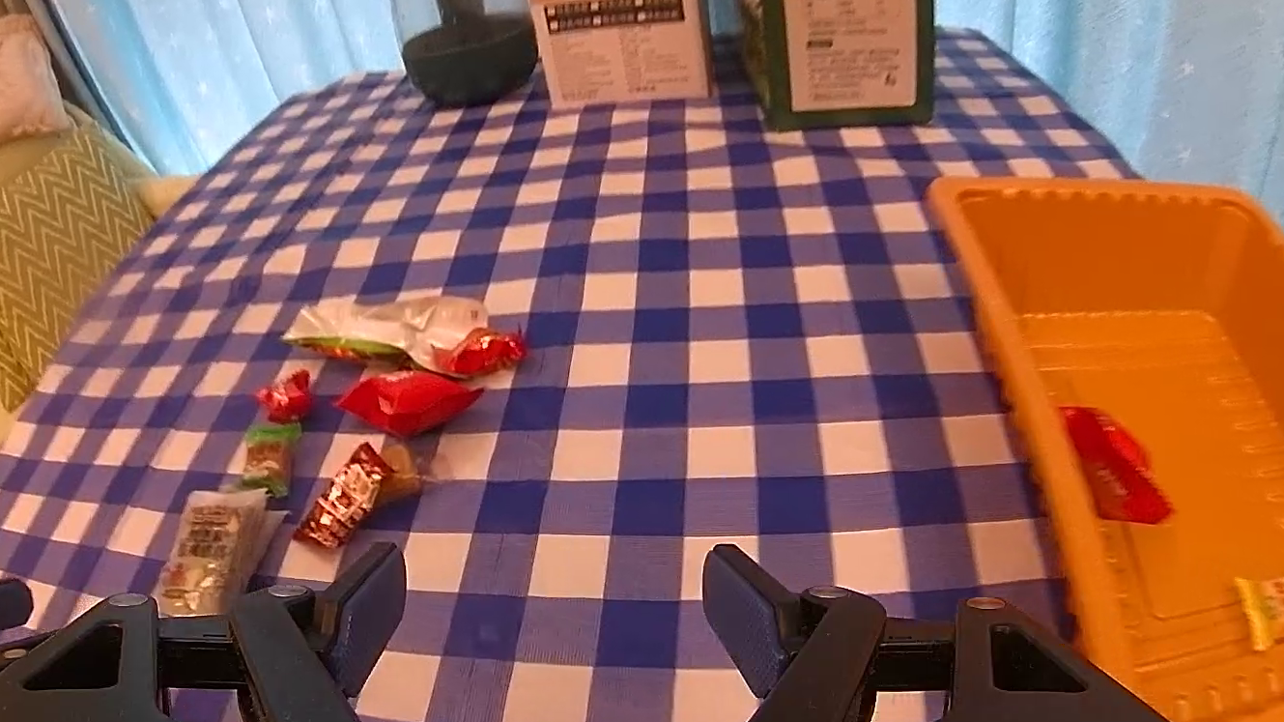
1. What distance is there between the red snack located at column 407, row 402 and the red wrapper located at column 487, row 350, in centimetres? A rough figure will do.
5 centimetres
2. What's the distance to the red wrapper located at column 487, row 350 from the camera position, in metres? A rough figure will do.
Roughly 0.34 metres.
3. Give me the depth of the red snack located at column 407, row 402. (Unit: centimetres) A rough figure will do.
That's 31 centimetres.
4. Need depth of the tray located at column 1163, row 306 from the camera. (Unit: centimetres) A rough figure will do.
It's roughly 28 centimetres from the lens.
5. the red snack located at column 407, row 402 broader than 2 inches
no
